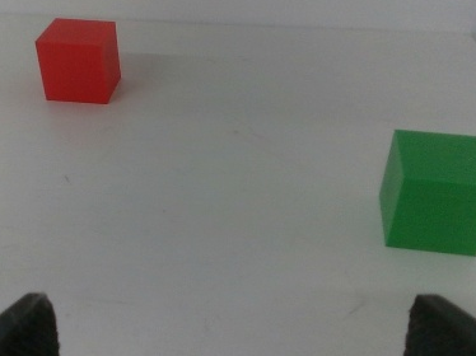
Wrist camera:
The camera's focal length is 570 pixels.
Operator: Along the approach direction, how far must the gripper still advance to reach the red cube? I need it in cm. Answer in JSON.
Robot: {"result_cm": 35.9}
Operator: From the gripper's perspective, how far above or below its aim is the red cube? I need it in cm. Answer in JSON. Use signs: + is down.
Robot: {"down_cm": -0.5}
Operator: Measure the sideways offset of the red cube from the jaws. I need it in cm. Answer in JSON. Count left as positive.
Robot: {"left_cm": 10.6}
